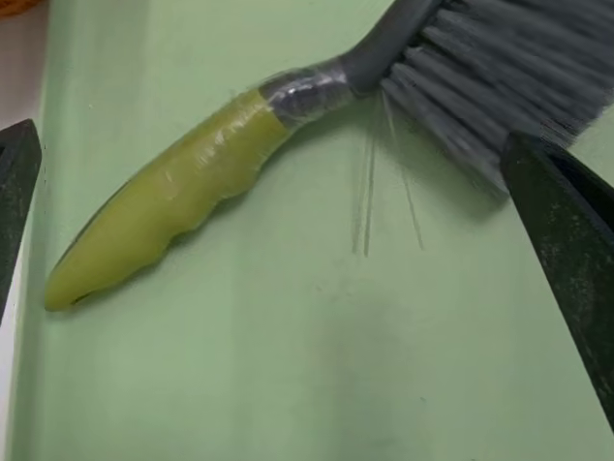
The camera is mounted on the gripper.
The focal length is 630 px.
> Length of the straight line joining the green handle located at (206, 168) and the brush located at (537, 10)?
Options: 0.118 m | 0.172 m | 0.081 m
0.118 m
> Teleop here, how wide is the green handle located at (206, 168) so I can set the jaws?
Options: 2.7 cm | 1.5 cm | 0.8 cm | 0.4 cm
2.7 cm
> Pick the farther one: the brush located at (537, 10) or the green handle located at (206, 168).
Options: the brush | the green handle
the green handle
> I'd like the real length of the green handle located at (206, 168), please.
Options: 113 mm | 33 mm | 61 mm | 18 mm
113 mm
